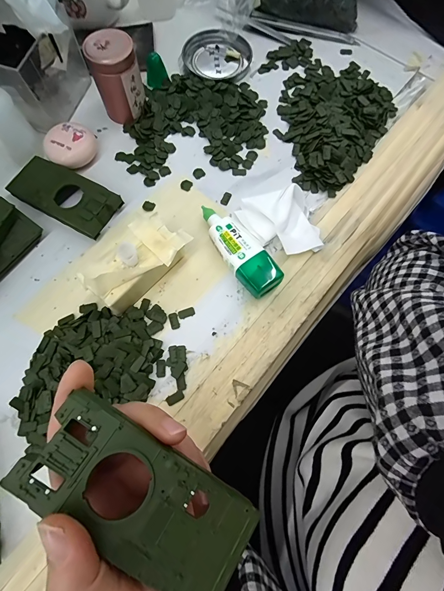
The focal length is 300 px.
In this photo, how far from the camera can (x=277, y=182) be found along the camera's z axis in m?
0.301

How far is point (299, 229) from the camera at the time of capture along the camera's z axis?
278mm

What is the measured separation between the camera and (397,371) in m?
0.144

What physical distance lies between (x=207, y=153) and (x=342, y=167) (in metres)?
0.138

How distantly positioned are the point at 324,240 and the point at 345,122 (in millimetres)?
135

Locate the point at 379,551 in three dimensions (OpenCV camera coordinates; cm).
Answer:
(9.1, 14.8, 17.2)

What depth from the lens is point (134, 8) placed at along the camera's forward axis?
1.192 ft

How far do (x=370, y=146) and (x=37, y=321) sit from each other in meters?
0.364

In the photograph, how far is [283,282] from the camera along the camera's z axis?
0.882 feet

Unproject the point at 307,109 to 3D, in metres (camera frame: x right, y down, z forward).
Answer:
(0.091, -0.200, 0.319)

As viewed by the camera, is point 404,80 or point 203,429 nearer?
point 203,429

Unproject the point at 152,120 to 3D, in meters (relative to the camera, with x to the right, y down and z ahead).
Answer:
(-0.073, -0.183, 0.312)

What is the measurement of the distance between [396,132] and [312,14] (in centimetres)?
18.5

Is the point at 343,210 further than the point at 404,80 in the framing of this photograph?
No

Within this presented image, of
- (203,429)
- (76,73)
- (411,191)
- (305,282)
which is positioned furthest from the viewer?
(76,73)

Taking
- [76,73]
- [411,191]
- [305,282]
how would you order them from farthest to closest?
1. [76,73]
2. [411,191]
3. [305,282]

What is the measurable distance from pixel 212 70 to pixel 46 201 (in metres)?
0.247

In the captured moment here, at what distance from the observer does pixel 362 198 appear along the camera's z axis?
28.9 centimetres

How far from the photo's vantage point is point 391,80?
348 mm

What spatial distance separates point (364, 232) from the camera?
0.282m

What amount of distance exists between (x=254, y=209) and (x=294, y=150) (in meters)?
0.090

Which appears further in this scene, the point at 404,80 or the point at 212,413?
the point at 404,80

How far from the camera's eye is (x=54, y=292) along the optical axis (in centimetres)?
26.5
